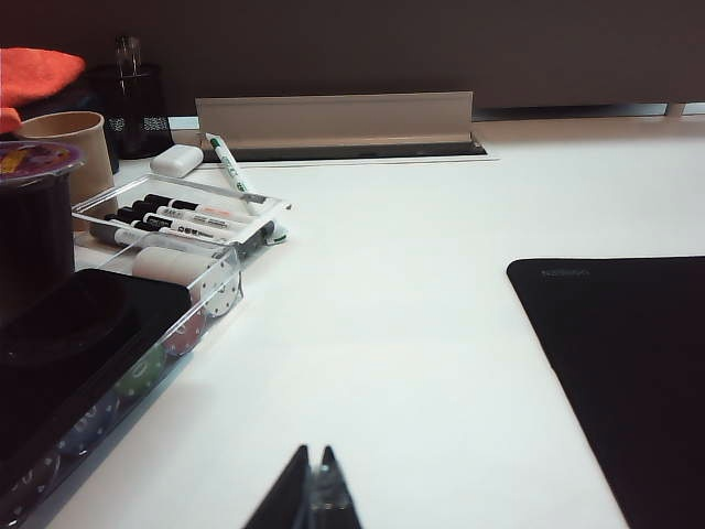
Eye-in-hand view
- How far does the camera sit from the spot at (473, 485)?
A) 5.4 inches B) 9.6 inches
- B)
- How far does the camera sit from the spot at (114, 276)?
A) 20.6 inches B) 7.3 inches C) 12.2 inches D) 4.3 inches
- C)
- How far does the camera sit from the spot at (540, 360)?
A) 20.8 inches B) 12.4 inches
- B)
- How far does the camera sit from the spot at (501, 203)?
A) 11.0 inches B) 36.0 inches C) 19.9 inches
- C)
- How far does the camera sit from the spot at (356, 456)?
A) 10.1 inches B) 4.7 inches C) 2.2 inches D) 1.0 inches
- A)
